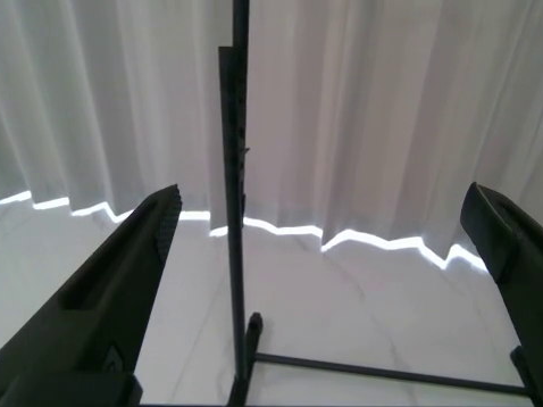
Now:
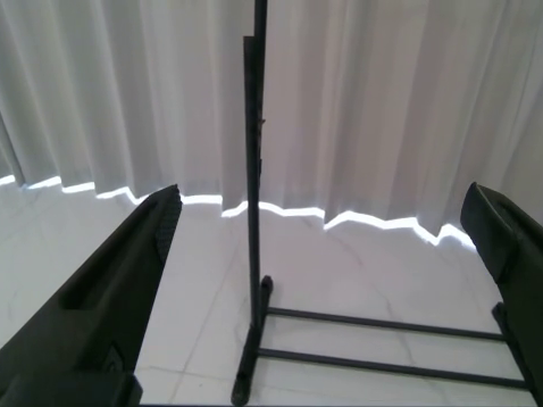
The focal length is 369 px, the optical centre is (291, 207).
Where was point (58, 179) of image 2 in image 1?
[28, 193]
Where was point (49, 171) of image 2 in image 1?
[18, 184]
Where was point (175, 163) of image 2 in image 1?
[158, 175]
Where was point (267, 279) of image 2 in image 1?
[256, 316]
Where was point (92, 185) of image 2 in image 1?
[66, 201]
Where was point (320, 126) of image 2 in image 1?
[318, 139]
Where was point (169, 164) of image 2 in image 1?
[152, 176]
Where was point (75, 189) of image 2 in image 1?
[47, 205]
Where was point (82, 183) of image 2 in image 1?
[55, 198]
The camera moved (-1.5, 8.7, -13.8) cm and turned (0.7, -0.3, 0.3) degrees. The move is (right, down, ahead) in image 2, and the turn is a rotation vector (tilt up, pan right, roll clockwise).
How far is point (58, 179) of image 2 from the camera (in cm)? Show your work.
Same point in image 1: (28, 193)
Lens distortion: small
With the camera's turn undone = (28, 193) rotated by (-0.7, 0.3, -0.3) degrees = (31, 199)
Parallax in x = 31 - 58 = -27 px
Pixels from centre = 31 - 291 = -260 px
Depth = (focal length · move right - pixels from centre · move ahead) / parallax = (369 · (-1.5) - (-260) · (-13.8)) / (-27) = (-553.5 - 3588) / (-27) = -4141.5 / (-27) = 153.4 cm
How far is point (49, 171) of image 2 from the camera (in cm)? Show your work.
Same point in image 1: (18, 184)
Lens distortion: small
With the camera's turn undone = (18, 184) rotated by (-0.7, 0.3, -0.3) degrees = (21, 190)
Parallax in x = 21 - 49 = -28 px
Pixels from centre = 21 - 291 = -270 px
Depth = (focal length · move right - pixels from centre · move ahead) / parallax = (369 · (-1.5) - (-270) · (-13.8)) / (-28) = (-553.5 - 3726) / (-28) = -4279.5 / (-28) = 152.8 cm
